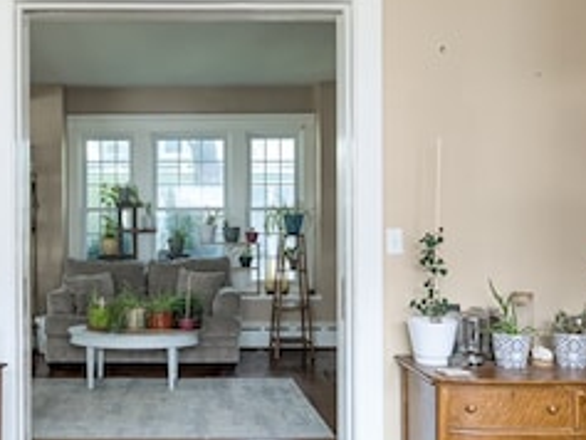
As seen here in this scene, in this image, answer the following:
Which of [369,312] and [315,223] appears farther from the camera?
[315,223]

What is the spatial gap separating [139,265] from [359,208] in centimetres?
481

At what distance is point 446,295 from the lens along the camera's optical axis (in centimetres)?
383

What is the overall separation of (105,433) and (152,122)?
450 centimetres

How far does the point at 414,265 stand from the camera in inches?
150

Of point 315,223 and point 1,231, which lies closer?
point 1,231

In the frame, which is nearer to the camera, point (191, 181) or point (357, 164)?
point (357, 164)

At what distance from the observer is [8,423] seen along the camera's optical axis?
3.58 m

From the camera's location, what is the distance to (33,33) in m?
6.39

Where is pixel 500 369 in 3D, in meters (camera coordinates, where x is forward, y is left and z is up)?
(3.42, -0.80, -0.59)

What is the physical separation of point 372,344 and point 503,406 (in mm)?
688

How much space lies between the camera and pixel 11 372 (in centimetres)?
357

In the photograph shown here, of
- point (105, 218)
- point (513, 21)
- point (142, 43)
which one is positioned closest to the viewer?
point (513, 21)

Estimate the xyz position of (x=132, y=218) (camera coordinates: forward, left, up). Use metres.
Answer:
(8.65, 1.70, 0.01)

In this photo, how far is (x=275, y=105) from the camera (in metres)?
8.98

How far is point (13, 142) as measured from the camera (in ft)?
11.8

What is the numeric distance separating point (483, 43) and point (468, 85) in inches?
7.8

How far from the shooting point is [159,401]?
5.94m

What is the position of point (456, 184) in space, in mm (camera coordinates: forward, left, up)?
(3855, -707, 155)

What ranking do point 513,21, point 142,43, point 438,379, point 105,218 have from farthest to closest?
point 105,218, point 142,43, point 513,21, point 438,379

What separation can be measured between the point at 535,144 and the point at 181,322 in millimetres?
3920

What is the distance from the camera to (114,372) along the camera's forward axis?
7.28m

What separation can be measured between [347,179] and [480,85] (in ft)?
2.34
